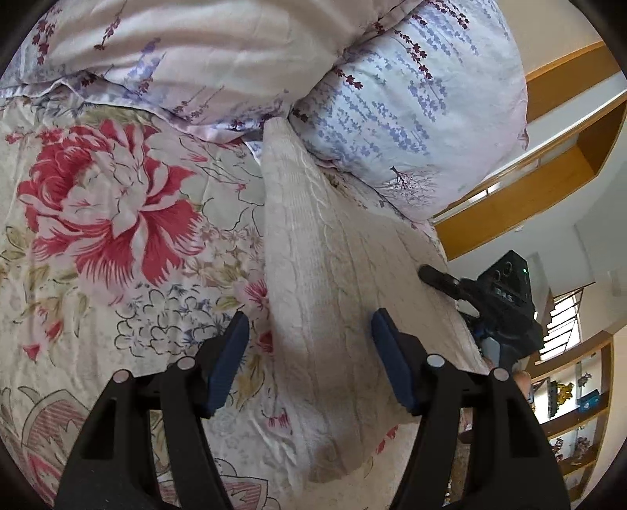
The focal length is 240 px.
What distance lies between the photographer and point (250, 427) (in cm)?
9.6

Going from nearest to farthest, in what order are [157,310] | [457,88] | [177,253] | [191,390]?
1. [191,390]
2. [157,310]
3. [177,253]
4. [457,88]

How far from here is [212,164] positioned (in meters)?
0.152

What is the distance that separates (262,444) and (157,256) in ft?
0.359

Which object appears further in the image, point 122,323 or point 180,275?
point 180,275

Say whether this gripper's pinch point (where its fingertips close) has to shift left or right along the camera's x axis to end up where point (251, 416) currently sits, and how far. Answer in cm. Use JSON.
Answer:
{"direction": "left", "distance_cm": 3.0}

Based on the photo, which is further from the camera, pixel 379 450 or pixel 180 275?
pixel 379 450

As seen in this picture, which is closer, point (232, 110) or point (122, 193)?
point (122, 193)

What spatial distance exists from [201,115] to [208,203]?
73mm

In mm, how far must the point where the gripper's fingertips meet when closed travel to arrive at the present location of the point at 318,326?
19

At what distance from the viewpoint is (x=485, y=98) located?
209mm

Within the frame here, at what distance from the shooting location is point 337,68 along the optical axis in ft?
0.623

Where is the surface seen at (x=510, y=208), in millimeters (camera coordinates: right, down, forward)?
(1299, -312, 1161)

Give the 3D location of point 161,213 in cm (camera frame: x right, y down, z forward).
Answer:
(-8.2, -2.4, 11.2)

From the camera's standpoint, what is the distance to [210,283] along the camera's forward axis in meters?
0.118

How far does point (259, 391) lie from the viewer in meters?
0.110

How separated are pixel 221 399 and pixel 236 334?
1.24 inches

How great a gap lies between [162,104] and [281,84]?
8.9cm

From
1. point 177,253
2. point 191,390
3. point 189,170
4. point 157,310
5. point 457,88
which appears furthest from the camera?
point 457,88

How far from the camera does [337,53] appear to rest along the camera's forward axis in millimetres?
163

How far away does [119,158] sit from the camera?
0.097 metres

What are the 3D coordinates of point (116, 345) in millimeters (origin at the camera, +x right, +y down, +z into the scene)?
(-81, 37, 70)

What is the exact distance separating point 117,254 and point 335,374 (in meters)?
0.118

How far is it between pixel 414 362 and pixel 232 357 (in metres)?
0.070

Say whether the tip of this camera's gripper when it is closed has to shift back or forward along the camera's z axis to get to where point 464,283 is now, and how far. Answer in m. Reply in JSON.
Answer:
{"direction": "forward", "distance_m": 0.068}

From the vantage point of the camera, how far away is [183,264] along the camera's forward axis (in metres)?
0.112

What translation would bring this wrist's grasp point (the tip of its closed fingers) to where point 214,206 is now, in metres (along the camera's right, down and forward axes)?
(-0.061, -0.066, 0.010)
